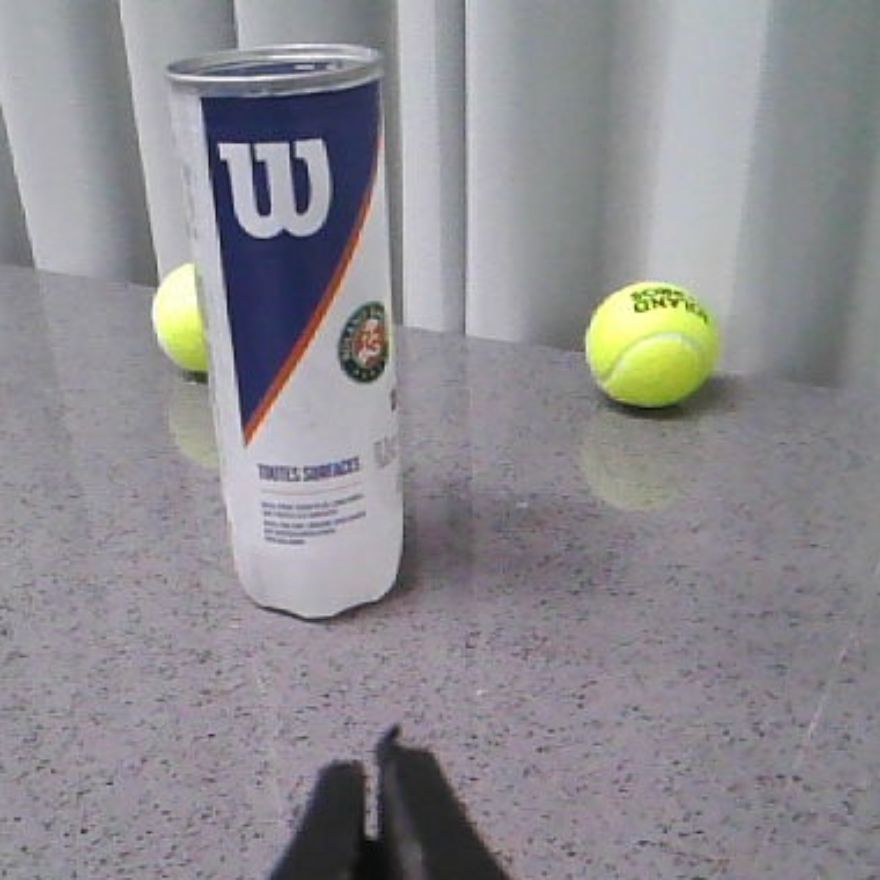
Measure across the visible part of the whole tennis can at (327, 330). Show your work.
Real size ≈ 6.8 cm
Edge pixels: (207, 336), (392, 327)
Apparent size = √((392 - 207)² + (336 - 327)²) = 185 px
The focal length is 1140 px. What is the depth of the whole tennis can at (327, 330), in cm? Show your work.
Depth = focal length · real size / apparent size = 1140 · 6.8 / 185 = 41.9 cm
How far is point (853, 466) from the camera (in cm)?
56.0
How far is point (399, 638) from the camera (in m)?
0.452
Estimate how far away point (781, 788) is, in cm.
36.9
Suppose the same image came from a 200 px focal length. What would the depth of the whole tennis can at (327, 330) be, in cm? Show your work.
Depth = focal length · real size / apparent size = 200 · 6.8 / 185 = 7.4 cm
